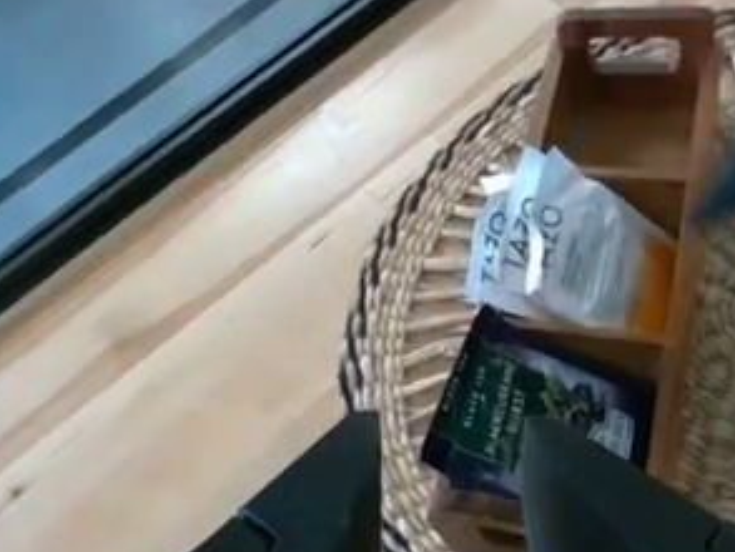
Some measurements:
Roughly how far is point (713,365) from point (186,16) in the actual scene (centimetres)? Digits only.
197.0
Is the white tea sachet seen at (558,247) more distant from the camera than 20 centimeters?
Yes.
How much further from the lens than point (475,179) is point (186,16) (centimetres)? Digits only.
165.4
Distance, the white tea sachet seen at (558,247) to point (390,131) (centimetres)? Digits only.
19.4
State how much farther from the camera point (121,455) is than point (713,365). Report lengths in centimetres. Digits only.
6.6
